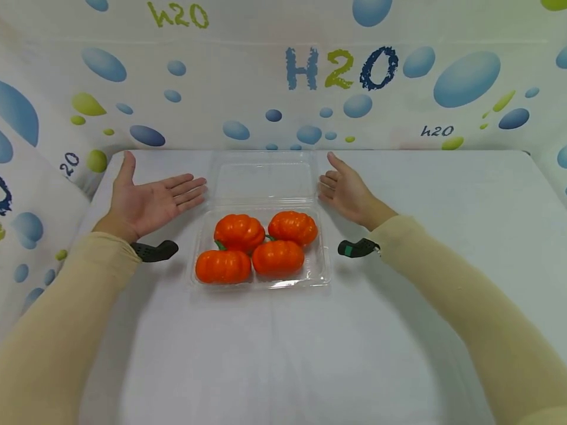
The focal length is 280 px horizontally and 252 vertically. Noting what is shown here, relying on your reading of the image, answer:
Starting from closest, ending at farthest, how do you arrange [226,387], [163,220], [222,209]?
[226,387] → [163,220] → [222,209]

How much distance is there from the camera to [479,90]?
0.537 metres

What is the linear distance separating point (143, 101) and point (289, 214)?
366 mm

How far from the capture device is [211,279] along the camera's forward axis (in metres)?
0.426

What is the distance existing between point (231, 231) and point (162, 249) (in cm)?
10.1

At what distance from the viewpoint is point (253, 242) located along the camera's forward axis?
475 millimetres

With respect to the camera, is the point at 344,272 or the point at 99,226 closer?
the point at 99,226

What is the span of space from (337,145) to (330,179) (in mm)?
154

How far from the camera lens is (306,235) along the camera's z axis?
472mm

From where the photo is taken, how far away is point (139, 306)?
1.588 feet

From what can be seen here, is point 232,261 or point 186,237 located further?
point 186,237

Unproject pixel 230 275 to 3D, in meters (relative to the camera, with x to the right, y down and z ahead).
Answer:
(-0.075, 0.101, 0.426)

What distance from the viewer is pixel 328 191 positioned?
0.543 m

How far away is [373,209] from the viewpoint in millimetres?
430

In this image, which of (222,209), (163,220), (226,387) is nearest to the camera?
(226,387)

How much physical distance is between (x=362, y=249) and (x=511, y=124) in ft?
1.975

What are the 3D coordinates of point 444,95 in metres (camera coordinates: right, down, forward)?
(0.330, -0.269, 0.542)

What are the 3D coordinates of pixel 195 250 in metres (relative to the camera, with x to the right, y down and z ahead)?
(-0.140, 0.068, 0.482)

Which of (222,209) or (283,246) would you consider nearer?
(283,246)

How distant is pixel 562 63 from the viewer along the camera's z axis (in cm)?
49.9

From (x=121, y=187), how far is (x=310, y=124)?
1.228ft

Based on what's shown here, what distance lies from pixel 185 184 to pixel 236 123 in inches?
7.35

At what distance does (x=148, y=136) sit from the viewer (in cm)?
64.7
